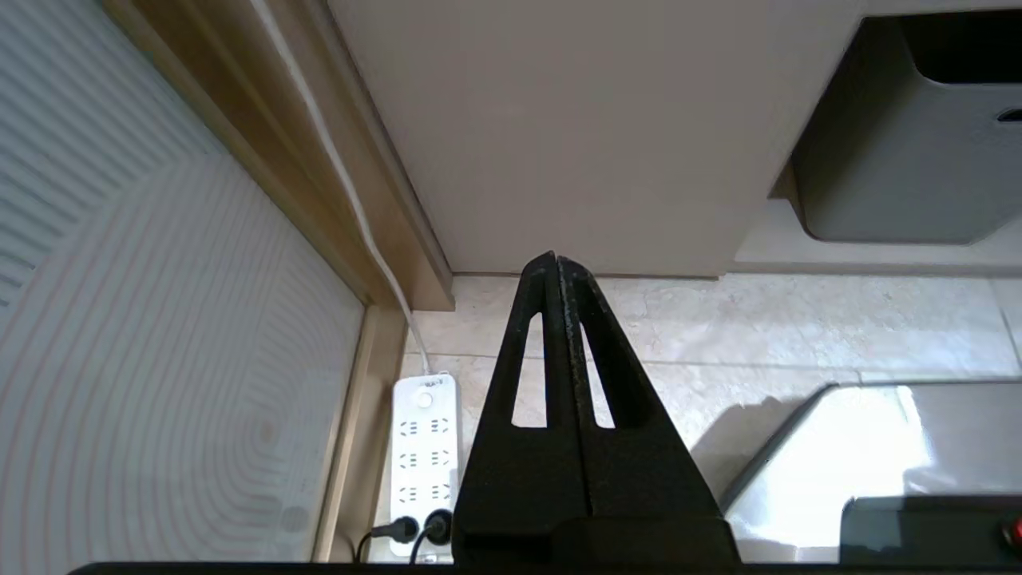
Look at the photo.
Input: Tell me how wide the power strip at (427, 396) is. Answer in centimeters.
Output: 9.5 cm
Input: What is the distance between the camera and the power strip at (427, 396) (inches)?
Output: 29.0 in
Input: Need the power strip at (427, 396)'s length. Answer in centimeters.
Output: 19.4 cm
